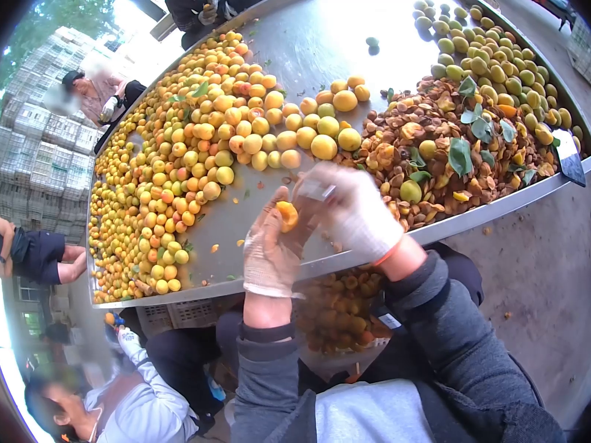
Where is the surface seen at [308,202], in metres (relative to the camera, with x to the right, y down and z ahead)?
(0.013, -0.020, 0.234)

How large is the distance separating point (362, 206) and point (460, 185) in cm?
21.5

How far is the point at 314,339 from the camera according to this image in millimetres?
612

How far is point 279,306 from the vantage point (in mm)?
274

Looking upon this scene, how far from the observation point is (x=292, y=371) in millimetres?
276

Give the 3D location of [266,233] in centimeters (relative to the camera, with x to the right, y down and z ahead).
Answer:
(-3.5, 1.4, 27.3)

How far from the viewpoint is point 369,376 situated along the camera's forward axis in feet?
1.21

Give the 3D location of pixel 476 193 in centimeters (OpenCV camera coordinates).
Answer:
(28.9, -4.6, 27.6)

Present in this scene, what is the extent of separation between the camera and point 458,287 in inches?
8.78

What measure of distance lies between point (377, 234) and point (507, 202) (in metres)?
0.33

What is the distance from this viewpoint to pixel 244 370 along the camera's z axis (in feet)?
0.84

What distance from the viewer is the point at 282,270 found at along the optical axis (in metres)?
0.27

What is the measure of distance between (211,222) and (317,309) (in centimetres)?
38.5

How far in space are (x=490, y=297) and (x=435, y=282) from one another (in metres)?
0.72

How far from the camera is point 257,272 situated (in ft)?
0.85

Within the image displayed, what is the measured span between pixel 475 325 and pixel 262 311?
0.27 m

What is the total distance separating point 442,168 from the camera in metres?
0.31
